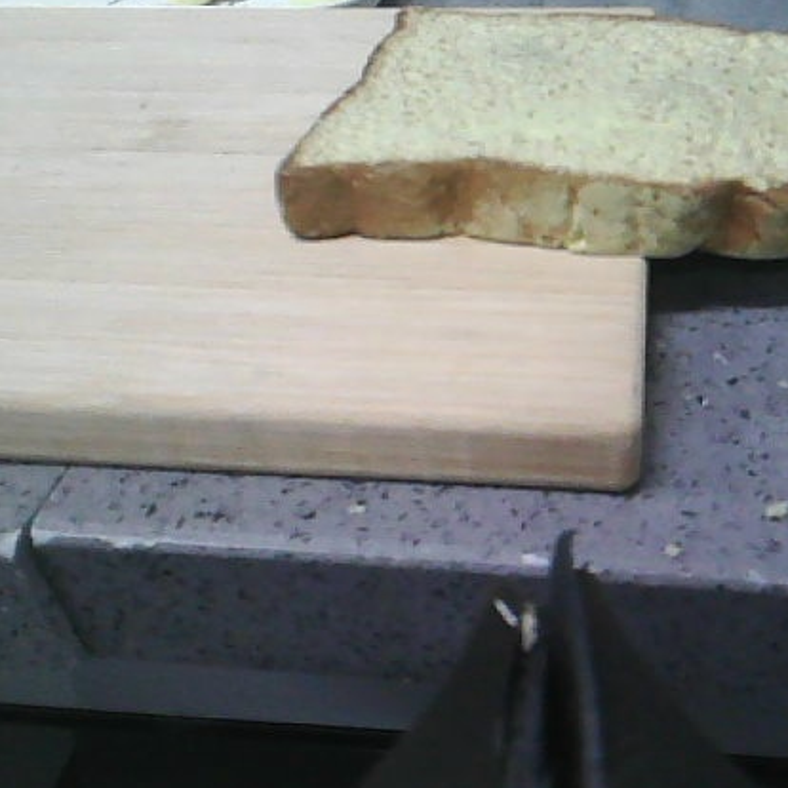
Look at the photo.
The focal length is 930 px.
Input: In the wrist camera's image, what's the vertical gap between the bread and the gripper's pointing direction? I need it in centimeters. Roughly is fine. Format: JSON Positive means up.
Output: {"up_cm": 5}
